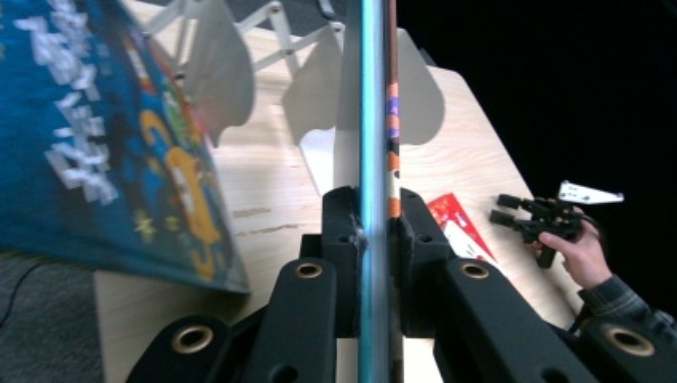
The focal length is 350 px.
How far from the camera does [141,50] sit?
26.5 cm

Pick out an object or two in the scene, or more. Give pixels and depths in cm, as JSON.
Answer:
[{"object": "blue cover", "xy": [120, 160], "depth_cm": 16.8}]

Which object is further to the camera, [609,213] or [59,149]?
[609,213]

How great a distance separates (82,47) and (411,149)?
51.3cm

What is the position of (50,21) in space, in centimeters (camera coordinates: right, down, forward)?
(-12.5, -7.4, 14.9)

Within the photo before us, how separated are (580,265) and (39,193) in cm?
67.6

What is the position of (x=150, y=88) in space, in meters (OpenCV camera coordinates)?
(-0.138, -0.076, 0.254)

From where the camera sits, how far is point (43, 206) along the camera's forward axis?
0.352 feet

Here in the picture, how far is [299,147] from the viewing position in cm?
47.4

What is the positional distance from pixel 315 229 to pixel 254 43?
306 mm

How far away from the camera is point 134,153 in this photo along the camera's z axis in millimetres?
187

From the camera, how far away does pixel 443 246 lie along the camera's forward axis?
0.250 feet

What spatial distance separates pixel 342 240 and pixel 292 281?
18mm

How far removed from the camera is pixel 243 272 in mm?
341

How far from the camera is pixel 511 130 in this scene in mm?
1529

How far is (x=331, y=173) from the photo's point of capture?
0.481 m

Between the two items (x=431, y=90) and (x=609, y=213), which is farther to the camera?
(x=609, y=213)

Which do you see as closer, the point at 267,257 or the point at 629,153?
the point at 267,257
